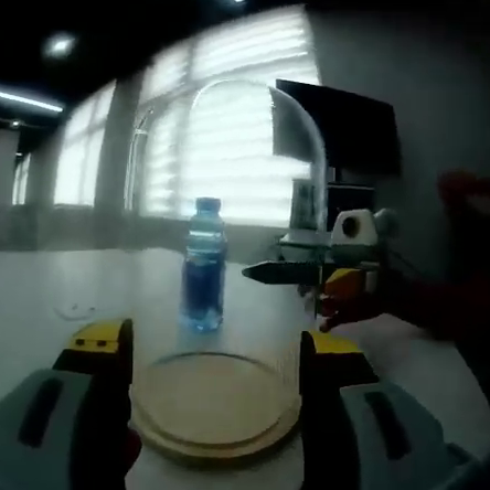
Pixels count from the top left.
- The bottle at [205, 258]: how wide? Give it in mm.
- approx. 59 mm
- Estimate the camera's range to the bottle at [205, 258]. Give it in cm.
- approx. 33.6 cm
